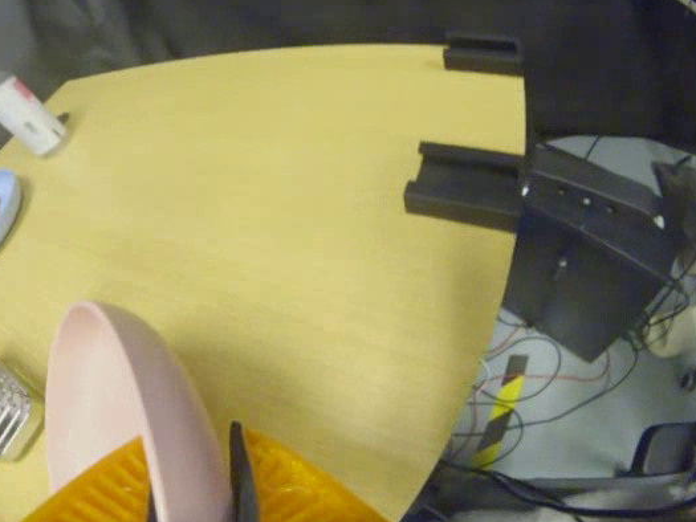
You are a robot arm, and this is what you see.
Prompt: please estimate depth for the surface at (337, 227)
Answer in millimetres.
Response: Approx. 290 millimetres.

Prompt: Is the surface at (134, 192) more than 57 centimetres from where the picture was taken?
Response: No.

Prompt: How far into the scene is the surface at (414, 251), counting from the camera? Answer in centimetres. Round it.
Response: Approx. 26 centimetres.

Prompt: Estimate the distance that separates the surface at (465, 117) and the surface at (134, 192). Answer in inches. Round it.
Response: Approx. 12 inches.

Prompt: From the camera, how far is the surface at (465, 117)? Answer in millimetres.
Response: Approx. 315 millimetres.

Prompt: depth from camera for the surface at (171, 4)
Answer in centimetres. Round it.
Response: Approx. 84 centimetres.

